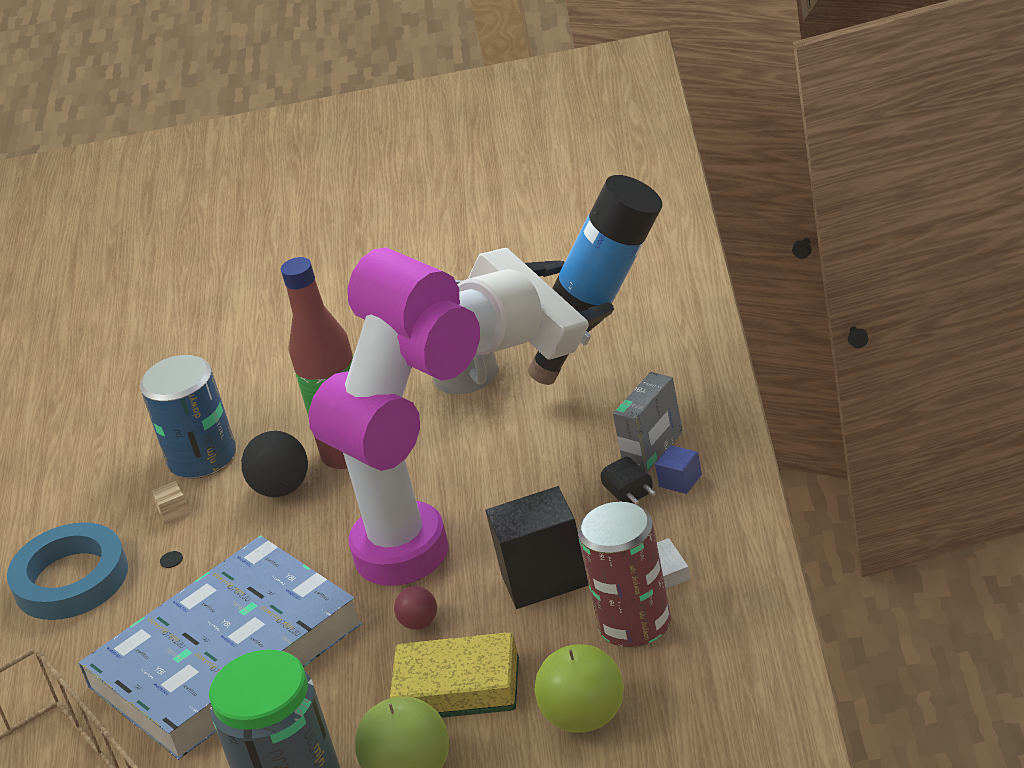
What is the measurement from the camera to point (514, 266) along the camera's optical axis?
2.230m

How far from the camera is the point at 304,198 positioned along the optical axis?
109.74 inches

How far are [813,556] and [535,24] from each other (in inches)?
71.78

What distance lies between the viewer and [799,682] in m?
1.996

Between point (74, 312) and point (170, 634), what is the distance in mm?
648

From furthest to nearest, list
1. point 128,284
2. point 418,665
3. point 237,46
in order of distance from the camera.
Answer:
point 237,46 → point 128,284 → point 418,665

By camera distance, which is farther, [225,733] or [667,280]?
[667,280]

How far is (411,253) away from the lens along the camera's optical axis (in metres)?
2.648

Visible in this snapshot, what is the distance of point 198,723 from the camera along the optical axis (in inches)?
81.23

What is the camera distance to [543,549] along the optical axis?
2.105 meters

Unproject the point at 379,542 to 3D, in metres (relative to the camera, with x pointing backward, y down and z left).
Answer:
(-2.186, 0.149, 0.125)

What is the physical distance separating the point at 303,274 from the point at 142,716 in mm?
450

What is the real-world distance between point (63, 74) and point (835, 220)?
2571mm

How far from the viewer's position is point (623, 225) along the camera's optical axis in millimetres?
2218

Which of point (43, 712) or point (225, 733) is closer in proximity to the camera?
point (225, 733)

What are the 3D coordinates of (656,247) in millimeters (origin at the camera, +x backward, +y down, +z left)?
(-2566, -151, -160)

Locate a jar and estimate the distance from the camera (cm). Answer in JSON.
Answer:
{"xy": [270, 714], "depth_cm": 187.0}

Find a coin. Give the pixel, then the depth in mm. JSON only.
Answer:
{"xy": [171, 559], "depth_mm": 2284}

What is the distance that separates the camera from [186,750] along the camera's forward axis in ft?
6.775
